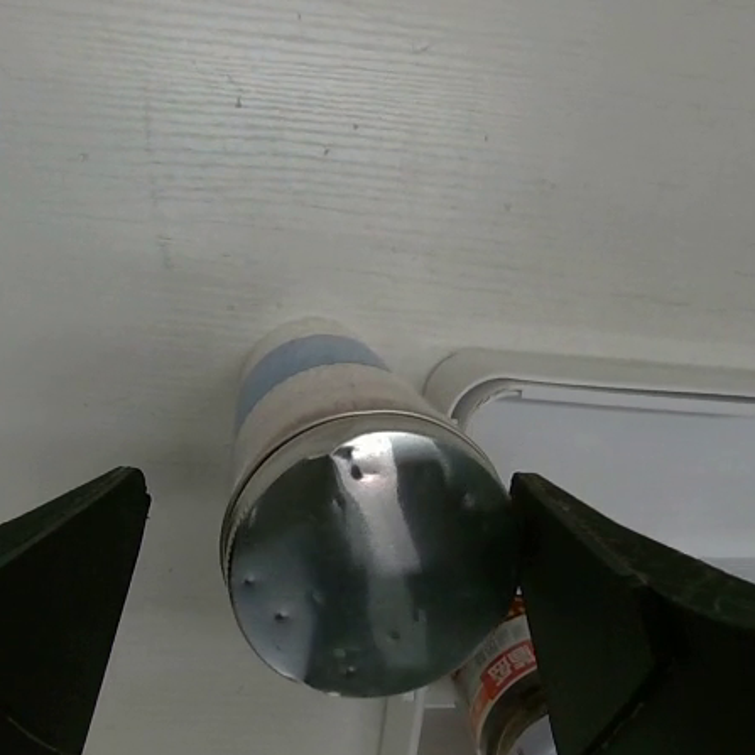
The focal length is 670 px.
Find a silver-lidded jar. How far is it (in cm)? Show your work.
Position in the image: (369, 536)
Edges: (242, 630), (441, 418)
Size in pixels = sqrt((441 - 242)**2 + (630 - 418)**2) = 291 px
Physical size ~ 5.5 cm
Depth = focal length * physical size / size in pixels = 670 * 5.5 / 291 = 12.7 cm
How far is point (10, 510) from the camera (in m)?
0.26
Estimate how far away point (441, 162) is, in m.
0.25
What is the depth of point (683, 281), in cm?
27.7
